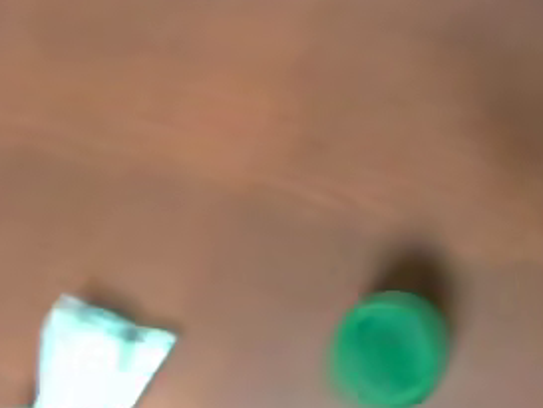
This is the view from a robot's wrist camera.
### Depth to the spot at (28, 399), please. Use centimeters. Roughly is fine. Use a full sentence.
The range from the camera to the spot at (28, 399) is 49 cm.

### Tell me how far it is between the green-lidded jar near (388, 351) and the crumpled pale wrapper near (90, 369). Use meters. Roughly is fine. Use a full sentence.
As the crow flies, the green-lidded jar near (388, 351) to the crumpled pale wrapper near (90, 369) is 0.23 m.

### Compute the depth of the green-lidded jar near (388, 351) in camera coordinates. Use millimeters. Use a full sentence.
The depth of the green-lidded jar near (388, 351) is 355 mm.

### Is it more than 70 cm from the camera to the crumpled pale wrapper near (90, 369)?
no

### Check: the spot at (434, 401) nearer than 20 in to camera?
yes

